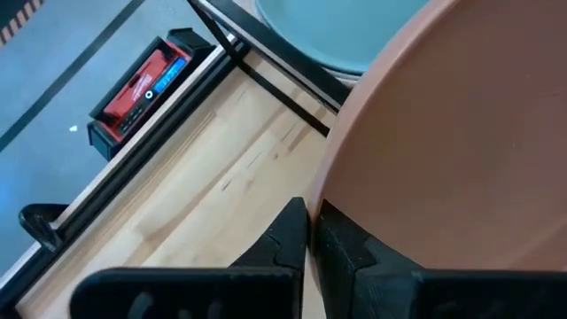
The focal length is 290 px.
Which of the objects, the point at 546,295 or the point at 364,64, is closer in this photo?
the point at 546,295

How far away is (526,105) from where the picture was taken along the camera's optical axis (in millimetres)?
110

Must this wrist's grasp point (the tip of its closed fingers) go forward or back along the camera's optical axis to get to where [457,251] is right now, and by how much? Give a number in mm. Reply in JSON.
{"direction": "forward", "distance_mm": 31}

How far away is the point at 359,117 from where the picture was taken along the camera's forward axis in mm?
83

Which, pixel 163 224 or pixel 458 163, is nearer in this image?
pixel 458 163

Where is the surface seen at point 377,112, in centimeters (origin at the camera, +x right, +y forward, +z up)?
(3.1, 9.6, 1.7)

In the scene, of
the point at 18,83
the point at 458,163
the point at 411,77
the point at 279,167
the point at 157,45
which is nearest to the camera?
the point at 411,77

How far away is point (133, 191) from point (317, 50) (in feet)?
1.040

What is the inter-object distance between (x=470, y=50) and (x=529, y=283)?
0.273ft

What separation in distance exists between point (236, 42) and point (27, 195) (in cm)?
164.5

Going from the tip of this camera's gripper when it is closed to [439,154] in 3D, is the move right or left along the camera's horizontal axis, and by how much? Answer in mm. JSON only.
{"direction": "right", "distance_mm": 52}

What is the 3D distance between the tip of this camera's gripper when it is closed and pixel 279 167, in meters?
0.248

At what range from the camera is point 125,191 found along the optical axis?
387mm

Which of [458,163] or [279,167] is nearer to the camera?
[458,163]

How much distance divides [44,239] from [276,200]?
293mm

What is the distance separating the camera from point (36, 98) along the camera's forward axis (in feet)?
5.052

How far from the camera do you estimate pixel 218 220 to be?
35.6 centimetres

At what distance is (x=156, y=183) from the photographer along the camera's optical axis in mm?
381

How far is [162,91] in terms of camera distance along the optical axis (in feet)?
3.116

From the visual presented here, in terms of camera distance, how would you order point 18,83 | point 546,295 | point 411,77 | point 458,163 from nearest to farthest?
point 546,295
point 411,77
point 458,163
point 18,83

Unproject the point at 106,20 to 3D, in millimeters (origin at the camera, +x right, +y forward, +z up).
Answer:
(-985, 1562, 779)

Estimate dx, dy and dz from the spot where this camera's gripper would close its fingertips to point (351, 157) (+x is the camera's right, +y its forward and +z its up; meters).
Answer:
(0.013, -0.009, 0.021)

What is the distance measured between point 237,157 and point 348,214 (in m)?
0.272

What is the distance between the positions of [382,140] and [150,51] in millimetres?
1011

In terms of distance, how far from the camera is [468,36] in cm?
9.0

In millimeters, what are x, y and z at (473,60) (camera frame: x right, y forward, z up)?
(63, 96, 34)

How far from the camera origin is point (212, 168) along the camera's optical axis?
1.219 ft
